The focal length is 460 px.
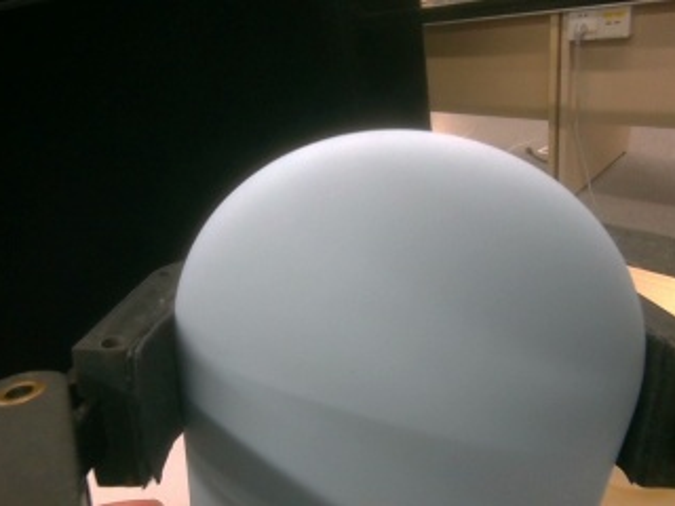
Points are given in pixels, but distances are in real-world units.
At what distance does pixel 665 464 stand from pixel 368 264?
0.195ft

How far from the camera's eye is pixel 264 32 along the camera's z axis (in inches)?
48.14

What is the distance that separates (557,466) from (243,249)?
0.06 m

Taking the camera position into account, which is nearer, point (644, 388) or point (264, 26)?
point (644, 388)

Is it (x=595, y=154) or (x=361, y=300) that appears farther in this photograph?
(x=595, y=154)

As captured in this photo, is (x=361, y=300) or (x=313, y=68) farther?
(x=313, y=68)

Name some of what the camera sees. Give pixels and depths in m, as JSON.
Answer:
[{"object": "pale blue brush", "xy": [408, 327], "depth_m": 0.067}]

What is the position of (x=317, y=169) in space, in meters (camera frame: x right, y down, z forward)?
(-0.003, -0.014, 0.075)

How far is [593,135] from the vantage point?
1.72 m

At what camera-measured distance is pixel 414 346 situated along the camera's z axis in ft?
0.22

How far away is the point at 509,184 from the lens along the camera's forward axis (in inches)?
2.83

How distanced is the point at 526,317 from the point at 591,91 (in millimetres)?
1722

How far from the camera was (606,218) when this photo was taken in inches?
65.47

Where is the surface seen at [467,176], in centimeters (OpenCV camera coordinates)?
(2.0, -1.2, 7.2)

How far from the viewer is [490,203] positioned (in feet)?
0.23

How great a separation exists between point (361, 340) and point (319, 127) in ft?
4.67

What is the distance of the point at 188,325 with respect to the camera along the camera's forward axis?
7.8cm

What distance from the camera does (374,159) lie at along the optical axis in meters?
0.07
